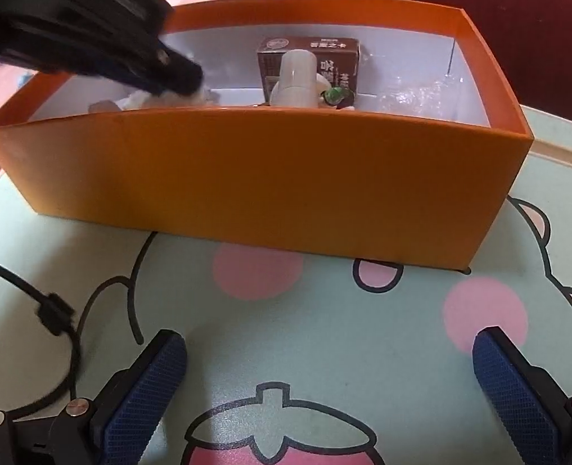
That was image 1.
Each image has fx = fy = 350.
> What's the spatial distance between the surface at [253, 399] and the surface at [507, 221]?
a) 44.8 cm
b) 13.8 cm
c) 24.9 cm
b
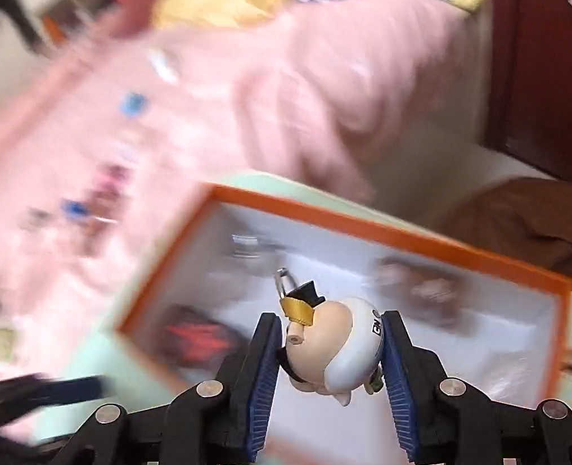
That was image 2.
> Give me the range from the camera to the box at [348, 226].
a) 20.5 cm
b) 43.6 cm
a
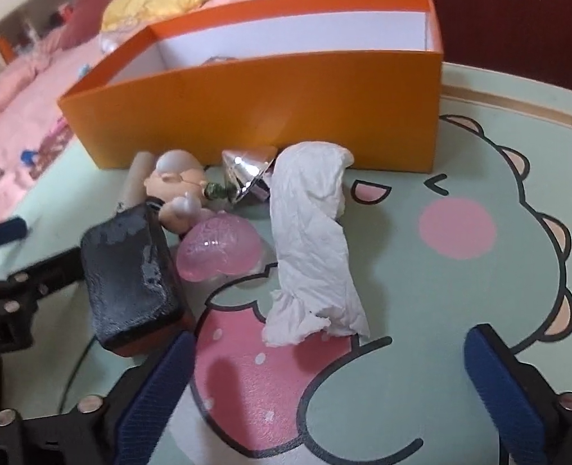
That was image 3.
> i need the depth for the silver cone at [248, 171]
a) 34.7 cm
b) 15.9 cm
b
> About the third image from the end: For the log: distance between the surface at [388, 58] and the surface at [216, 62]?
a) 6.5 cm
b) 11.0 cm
b
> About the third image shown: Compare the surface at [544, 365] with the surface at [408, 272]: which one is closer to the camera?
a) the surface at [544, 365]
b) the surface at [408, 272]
a
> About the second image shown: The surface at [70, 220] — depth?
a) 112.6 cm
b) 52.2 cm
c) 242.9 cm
b
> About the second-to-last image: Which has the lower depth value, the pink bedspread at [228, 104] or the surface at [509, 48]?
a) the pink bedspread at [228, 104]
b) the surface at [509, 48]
a
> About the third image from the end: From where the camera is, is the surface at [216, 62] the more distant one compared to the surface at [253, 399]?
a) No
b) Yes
b
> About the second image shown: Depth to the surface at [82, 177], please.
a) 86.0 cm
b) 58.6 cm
b
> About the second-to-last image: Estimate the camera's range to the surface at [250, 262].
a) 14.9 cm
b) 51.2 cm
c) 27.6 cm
c
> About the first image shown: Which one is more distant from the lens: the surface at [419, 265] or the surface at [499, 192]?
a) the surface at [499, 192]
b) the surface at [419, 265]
b
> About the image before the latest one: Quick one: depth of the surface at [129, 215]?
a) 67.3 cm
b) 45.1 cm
b
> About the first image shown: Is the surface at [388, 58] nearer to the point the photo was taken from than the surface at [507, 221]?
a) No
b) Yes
a
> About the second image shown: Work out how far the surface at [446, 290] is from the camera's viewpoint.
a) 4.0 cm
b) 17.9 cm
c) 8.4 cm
b
